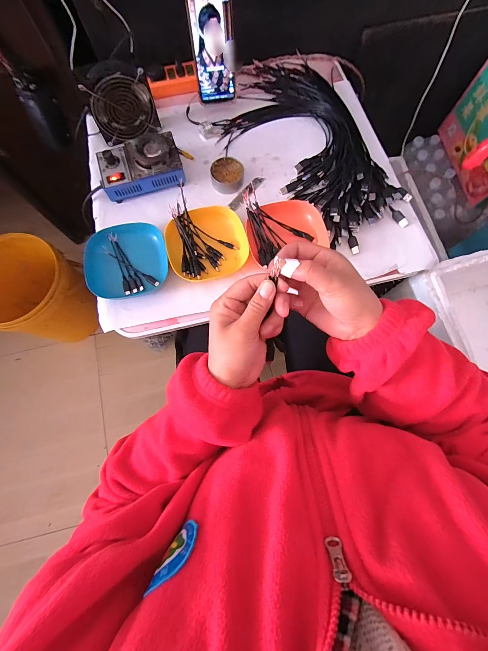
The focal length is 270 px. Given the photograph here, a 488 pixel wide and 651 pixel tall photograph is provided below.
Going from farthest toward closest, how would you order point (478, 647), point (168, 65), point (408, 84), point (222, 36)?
point (408, 84) → point (168, 65) → point (222, 36) → point (478, 647)

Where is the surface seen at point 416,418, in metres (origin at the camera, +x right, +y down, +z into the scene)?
(0.191, 0.103, 0.299)

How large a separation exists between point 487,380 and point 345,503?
0.716ft

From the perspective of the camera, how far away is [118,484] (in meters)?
0.295

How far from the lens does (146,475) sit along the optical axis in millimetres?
294

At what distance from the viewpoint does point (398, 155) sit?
931mm

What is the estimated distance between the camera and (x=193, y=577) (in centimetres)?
17.8

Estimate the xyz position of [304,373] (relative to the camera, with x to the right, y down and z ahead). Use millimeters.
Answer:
(106, 84, 478)

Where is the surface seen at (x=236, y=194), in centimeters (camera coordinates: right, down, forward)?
(-1.5, -25.6, 52.8)

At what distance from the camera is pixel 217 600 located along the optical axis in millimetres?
160

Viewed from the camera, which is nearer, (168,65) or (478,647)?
(478,647)

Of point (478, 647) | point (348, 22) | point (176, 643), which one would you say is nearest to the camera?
point (478, 647)

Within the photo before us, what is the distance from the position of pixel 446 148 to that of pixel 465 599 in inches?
47.65

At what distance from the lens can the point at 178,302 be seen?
1.582 feet

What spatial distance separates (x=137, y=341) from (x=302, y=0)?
1.010 metres

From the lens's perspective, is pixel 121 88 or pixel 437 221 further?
pixel 437 221

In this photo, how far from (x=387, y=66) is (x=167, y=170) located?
2.262ft

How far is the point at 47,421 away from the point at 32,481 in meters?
0.184

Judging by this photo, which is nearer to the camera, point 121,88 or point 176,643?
point 176,643

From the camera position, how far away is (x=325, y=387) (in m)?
0.460

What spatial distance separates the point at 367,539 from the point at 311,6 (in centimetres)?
100.3

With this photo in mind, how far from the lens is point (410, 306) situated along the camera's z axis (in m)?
0.275

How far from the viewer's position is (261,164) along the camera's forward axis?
0.555m
